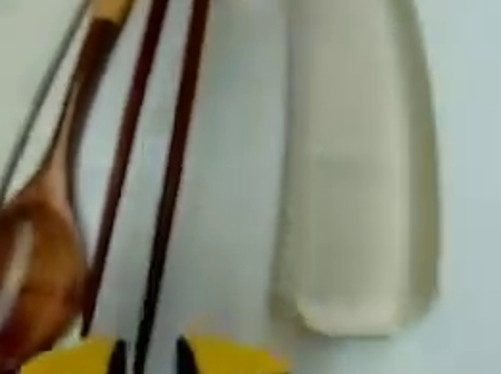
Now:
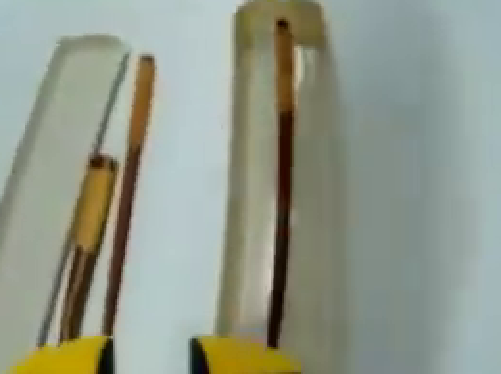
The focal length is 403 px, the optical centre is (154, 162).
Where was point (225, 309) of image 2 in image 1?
[300, 108]
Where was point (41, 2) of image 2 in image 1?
out of view
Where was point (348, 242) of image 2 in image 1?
[419, 62]
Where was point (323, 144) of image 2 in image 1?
out of view
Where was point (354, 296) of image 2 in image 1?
[432, 117]
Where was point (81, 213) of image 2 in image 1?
out of view
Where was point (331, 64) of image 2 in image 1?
out of view
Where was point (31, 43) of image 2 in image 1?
out of view
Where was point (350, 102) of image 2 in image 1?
out of view
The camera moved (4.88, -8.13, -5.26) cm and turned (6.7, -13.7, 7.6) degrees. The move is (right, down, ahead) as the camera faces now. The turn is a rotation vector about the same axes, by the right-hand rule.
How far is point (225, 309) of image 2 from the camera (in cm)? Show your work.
Same point in image 1: (300, 108)
Lens distortion: too large to triangulate
Depth by eye ~ 17.6 cm
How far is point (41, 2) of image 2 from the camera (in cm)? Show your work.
Same point in image 1: out of view, so can't triangulate
Depth by eye ~ 30.5 cm
